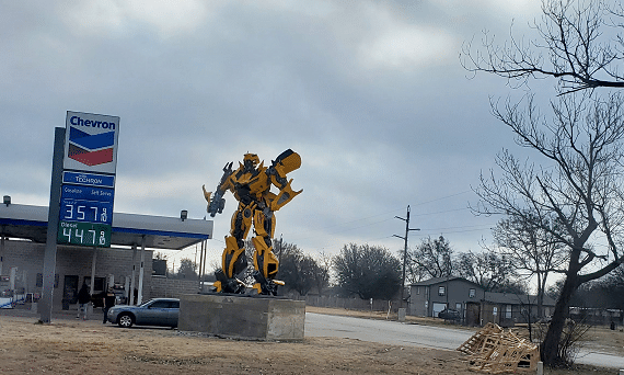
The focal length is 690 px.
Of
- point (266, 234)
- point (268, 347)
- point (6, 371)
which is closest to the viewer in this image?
point (6, 371)

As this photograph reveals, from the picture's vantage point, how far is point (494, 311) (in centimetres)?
5465

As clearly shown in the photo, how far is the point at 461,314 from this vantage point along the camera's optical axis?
193ft

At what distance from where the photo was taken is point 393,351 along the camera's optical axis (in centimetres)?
1879

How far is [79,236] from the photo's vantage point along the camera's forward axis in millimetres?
24280

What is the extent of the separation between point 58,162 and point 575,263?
1702cm

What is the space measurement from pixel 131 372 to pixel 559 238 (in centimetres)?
1164

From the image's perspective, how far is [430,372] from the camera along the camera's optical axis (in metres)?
14.6

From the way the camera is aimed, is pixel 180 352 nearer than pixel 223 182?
Yes

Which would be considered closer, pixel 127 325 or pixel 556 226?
pixel 556 226

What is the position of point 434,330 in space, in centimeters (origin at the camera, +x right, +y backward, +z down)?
(744, -4179, 872)

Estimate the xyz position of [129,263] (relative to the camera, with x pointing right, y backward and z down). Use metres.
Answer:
(-10.50, -39.47, 4.39)

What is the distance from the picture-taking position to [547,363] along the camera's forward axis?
18.1 meters

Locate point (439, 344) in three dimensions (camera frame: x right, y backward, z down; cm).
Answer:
(488, -2623, 602)

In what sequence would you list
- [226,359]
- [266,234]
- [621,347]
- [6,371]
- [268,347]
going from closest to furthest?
[6,371] → [226,359] → [268,347] → [266,234] → [621,347]

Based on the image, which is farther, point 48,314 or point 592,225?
point 48,314

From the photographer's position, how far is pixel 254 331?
19742mm

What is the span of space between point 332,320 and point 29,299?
1906 cm

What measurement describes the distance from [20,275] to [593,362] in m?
30.0

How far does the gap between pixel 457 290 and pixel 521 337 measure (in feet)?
187

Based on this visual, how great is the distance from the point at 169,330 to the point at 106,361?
11764mm

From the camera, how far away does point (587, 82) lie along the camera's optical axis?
591 inches

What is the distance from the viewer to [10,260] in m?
38.4
